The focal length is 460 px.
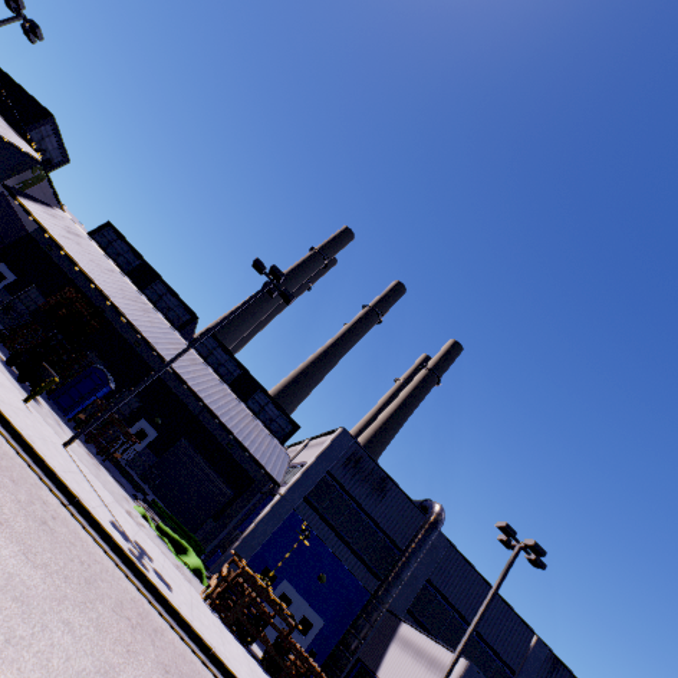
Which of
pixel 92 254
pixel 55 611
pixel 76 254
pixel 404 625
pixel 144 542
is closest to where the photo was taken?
pixel 55 611

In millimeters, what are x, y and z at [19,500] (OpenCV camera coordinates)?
(-6008, 2992, 9024)

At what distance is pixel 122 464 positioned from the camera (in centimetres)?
2760

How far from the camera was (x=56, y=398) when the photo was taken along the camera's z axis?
82.0 ft

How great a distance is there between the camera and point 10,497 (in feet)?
28.6

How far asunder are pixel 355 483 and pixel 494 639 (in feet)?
37.5

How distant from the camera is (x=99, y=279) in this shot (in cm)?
2784

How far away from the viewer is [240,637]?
61.8 ft

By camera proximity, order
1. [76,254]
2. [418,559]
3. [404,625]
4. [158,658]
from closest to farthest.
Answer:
1. [158,658]
2. [404,625]
3. [418,559]
4. [76,254]

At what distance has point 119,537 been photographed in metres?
12.6

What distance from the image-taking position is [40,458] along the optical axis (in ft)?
39.2

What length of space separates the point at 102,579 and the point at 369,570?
62.0 feet

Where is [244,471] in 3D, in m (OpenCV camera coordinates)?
(-6.38, 8.87, 32.24)

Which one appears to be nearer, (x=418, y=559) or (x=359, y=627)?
(x=359, y=627)

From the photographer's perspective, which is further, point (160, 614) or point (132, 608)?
point (160, 614)

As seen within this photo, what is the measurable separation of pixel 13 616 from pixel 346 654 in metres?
21.5

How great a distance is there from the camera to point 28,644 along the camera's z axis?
18.2 ft

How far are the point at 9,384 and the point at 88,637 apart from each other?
12.4m

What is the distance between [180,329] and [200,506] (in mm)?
13213

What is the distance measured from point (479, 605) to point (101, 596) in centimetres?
2418

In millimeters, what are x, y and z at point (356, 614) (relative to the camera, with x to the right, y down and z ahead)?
(946, 14084, 25107)

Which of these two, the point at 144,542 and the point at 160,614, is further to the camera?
the point at 144,542

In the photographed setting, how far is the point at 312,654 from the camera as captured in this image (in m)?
23.9
